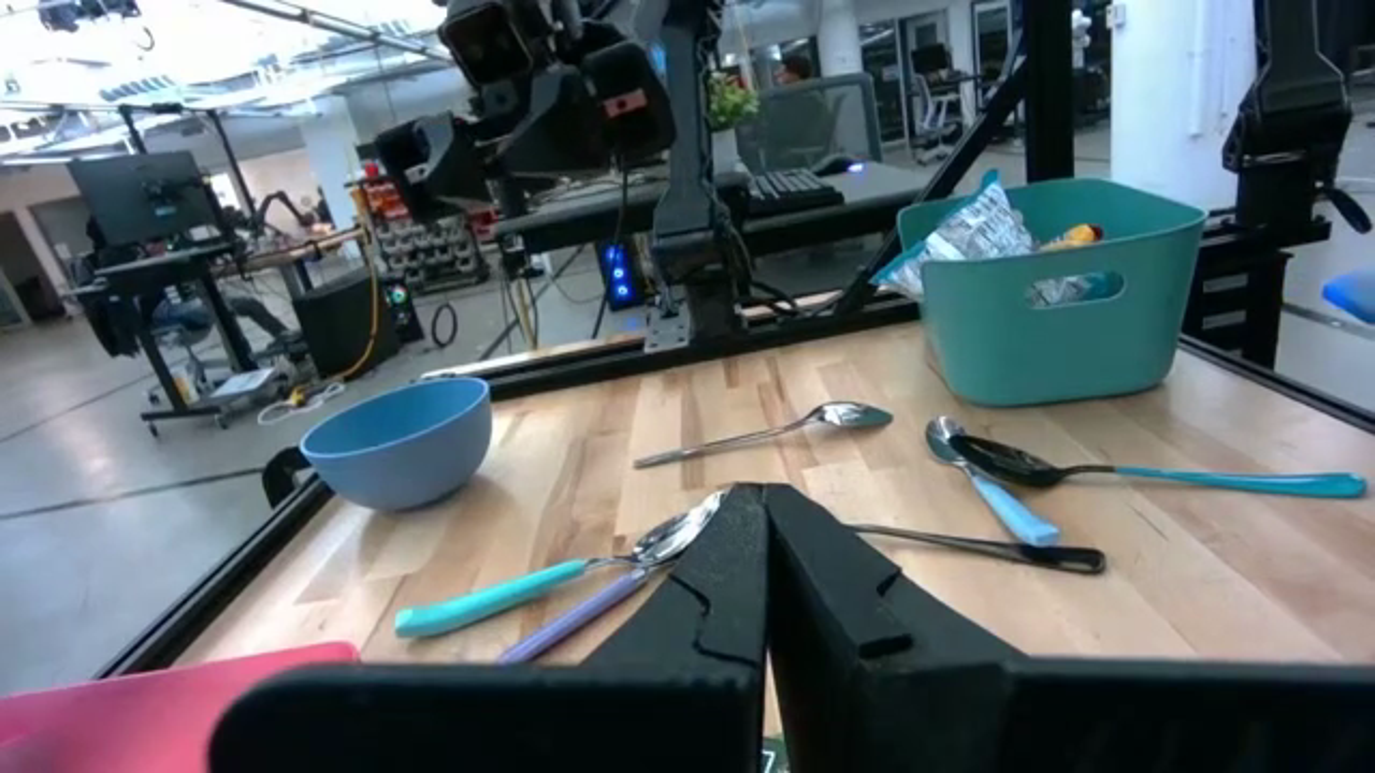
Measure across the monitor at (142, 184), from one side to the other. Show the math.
Actual span ≈ 37.6 cm
Edge pixels: (139, 154), (148, 240)
Apparent span = √((148 − 139)² + (240 − 154)²) = 86 px
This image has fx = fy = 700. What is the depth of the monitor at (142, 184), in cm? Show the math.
Distance from the camera = focal length × actual span ÷ apparent span = 700 × 37.6 ÷ 86 = 306.0 cm
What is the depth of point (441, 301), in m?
4.616
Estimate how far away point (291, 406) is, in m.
3.364
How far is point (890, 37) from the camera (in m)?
4.359
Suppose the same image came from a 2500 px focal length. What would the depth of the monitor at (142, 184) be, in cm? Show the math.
Distance from the camera = focal length × actual span ÷ apparent span = 2500 × 37.6 ÷ 86 = 1093.0 cm
